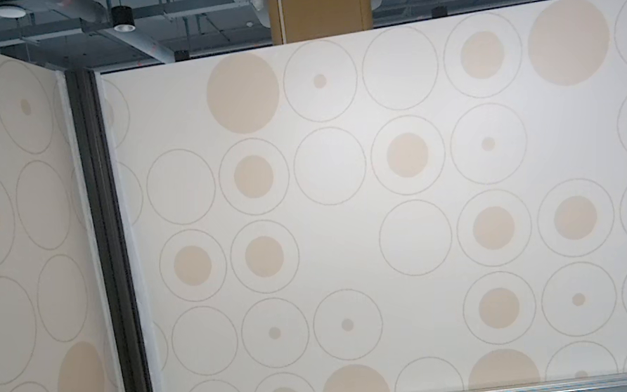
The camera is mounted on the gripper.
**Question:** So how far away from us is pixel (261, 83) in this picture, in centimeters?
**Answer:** ~67.4 cm

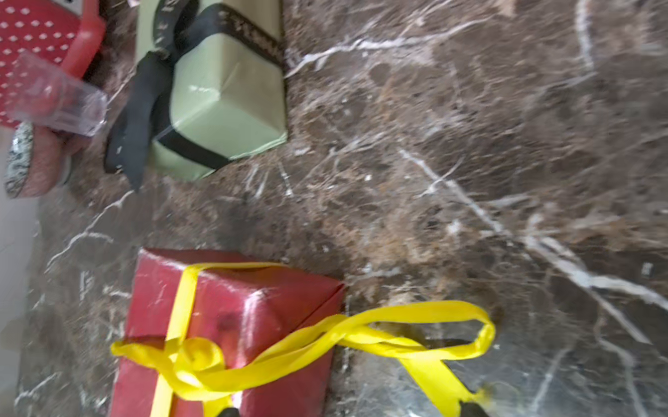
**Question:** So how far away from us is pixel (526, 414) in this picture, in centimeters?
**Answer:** ~15.6 cm

